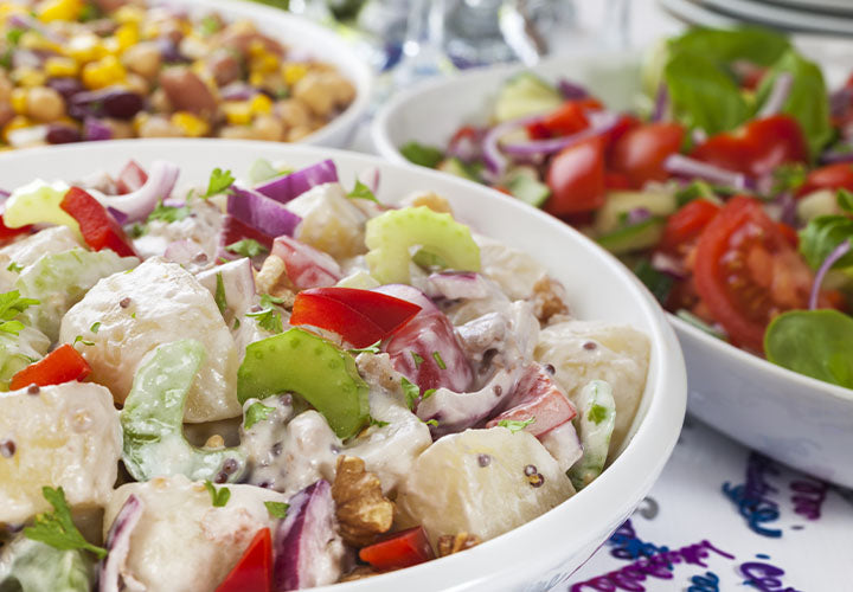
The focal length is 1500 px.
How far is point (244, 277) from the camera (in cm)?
30.4
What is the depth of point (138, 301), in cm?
29.1
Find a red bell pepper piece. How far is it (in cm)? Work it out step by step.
Location: (352, 313)
Endpoints: (293, 308), (412, 317)
Size in the image = √((412 − 293)² + (317 − 308)²) = 119 px
True size ≈ 2.4 cm
Distance = focal length × true size ÷ size in the image = 1500 × 2.4 ÷ 119 = 30.3 cm
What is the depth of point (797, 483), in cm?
36.7
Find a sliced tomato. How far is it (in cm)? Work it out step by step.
Location: (749, 271)
Endpoints: (735, 197), (761, 351)
Size in the image = √((761 − 735)² + (351 − 197)²) = 156 px
True size ≈ 4.2 cm
Distance = focal length × true size ÷ size in the image = 1500 × 4.2 ÷ 156 = 40.4 cm
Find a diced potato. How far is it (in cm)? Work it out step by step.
Location: (151, 327)
Endpoints: (87, 294), (236, 379)
Size in the image = √((236 − 87)² + (379 − 294)²) = 172 px
True size ≈ 3.3 cm
Distance = focal length × true size ÷ size in the image = 1500 × 3.3 ÷ 172 = 28.8 cm
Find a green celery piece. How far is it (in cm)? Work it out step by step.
Location: (167, 419)
Endpoints: (155, 349), (179, 474)
Size in the image = √((179 − 155)² + (474 − 349)²) = 127 px
True size ≈ 2.3 cm
Distance = focal length × true size ÷ size in the image = 1500 × 2.3 ÷ 127 = 27.2 cm
